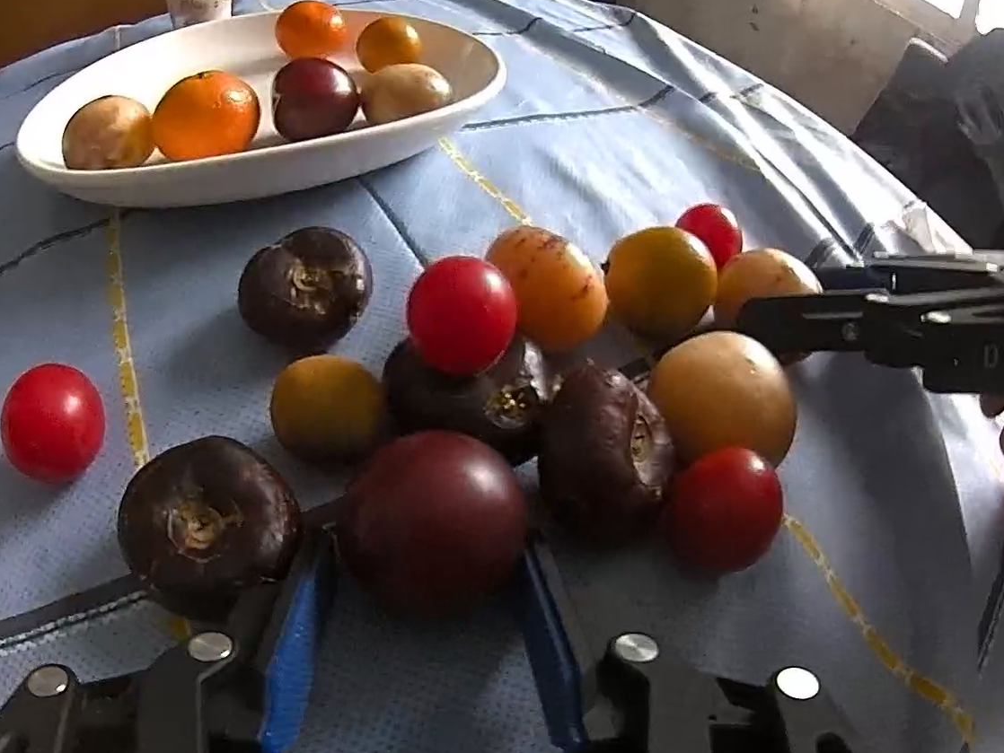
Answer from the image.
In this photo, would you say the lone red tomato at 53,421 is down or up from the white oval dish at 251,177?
down

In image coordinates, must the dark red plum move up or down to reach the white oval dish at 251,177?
up

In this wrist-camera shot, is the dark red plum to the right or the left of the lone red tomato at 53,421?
right

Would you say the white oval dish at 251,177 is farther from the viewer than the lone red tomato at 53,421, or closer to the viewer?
farther

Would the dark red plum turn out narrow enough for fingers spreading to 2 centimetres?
no

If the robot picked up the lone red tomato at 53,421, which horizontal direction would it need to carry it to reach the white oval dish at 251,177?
right

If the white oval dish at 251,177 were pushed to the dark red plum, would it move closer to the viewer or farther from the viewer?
closer

